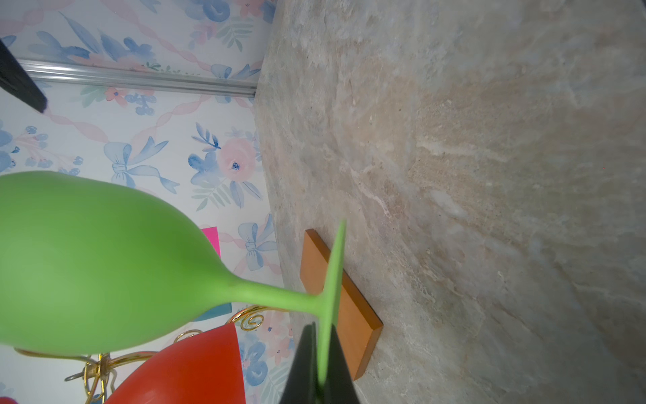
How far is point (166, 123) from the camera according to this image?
2.279ft

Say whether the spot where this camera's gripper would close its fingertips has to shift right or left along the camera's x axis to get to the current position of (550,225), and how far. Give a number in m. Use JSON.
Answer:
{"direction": "right", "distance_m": 0.147}

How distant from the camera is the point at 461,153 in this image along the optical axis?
0.18 metres

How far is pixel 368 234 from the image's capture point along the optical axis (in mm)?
304

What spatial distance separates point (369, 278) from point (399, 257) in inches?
2.73

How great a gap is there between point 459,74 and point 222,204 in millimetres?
680

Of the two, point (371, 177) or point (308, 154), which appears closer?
point (371, 177)

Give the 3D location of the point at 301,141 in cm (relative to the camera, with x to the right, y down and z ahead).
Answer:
(-3.2, -12.6, 45.8)

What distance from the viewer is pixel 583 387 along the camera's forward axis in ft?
0.45

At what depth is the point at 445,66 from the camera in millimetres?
188

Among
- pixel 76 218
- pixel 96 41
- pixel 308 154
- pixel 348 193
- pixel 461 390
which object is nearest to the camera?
pixel 76 218

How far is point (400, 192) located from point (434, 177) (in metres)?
0.04

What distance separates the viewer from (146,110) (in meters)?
0.68

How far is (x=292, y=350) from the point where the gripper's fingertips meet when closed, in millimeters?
704

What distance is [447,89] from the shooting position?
189 mm

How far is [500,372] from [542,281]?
8.0 centimetres

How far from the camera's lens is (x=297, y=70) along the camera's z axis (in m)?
0.44

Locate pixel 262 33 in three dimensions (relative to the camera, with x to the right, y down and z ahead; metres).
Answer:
(-0.156, -0.458, 0.638)

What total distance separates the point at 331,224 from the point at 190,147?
0.57 metres

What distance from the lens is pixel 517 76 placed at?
148mm

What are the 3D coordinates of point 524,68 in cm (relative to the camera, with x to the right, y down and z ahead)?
(13.2, -8.3, 14.5)

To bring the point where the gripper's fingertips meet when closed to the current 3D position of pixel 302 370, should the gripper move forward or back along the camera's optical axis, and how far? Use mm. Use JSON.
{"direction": "back", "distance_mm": 26}

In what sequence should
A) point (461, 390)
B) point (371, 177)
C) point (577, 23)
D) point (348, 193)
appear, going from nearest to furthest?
point (577, 23), point (461, 390), point (371, 177), point (348, 193)

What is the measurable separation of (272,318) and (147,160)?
570 mm

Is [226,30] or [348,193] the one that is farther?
[226,30]

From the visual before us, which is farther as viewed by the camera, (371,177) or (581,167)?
(371,177)

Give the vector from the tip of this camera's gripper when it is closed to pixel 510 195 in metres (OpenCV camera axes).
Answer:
(0.136, -0.059, 0.064)
